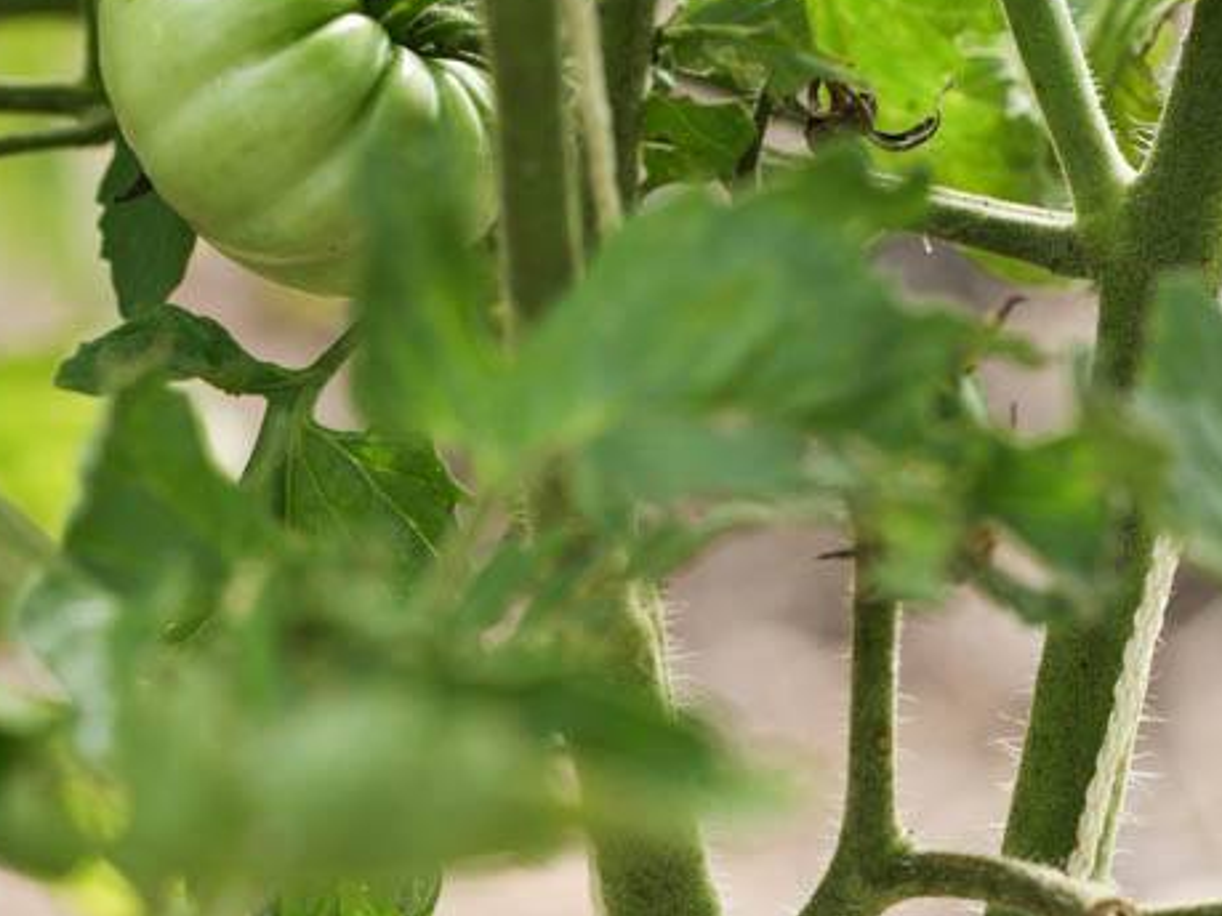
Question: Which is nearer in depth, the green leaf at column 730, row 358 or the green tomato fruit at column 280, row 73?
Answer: The green leaf is nearer.

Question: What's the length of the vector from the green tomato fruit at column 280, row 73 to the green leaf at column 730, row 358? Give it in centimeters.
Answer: Looks like 12.4 cm.

